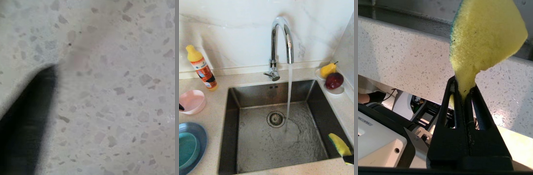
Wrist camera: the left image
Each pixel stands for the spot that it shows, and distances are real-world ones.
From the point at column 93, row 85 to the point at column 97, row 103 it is 0.8 cm.
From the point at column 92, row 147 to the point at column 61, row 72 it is 3.8 cm.
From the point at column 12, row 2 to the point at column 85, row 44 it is 3.3 cm.
